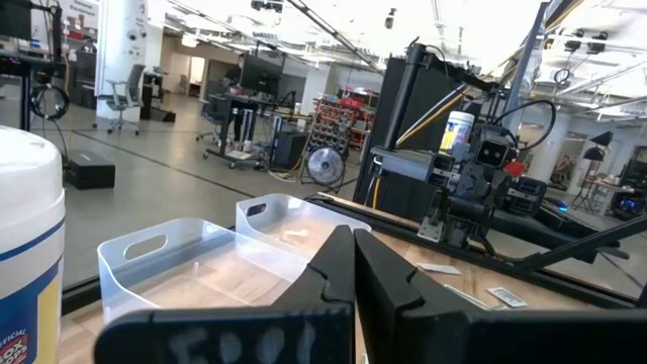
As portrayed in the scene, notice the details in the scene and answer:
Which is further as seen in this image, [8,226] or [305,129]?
[305,129]

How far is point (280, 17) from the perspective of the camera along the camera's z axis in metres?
4.572

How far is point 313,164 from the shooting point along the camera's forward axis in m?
3.239

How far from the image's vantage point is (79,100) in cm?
406.6

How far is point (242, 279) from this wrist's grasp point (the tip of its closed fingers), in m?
0.329

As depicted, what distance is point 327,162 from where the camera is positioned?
3.207 m

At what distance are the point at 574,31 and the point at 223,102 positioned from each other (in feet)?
13.899

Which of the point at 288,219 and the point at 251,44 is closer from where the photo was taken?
the point at 288,219

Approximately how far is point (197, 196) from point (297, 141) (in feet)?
4.552

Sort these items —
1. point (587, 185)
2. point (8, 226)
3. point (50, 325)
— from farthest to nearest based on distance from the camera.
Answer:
1. point (587, 185)
2. point (50, 325)
3. point (8, 226)

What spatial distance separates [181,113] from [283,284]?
5.273 m

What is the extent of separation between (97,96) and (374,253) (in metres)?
4.646

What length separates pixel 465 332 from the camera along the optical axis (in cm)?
3.8

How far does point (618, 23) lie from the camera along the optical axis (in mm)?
3719

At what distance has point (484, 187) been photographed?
561mm

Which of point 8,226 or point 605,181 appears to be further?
point 605,181

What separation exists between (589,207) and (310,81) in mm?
3919

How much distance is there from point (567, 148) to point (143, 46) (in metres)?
5.428

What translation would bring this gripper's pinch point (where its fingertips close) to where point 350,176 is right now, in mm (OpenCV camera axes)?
(266, -115, 3680)

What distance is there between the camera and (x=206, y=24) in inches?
184.02

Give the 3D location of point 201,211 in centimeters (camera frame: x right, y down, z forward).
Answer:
(-91.4, 19.8, 239.6)

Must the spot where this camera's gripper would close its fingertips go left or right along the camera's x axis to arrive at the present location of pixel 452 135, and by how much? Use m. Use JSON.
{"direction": "right", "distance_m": 0.211}

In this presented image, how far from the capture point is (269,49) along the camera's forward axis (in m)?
4.778

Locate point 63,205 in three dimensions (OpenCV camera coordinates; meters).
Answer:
(-0.122, 0.010, 0.151)

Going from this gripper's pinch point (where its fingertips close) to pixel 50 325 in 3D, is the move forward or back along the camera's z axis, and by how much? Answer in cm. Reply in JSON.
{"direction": "forward", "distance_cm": 4.1}

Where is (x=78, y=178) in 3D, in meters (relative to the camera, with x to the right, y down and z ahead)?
(-1.830, -0.046, 2.390)

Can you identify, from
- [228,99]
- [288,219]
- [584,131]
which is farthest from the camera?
[584,131]
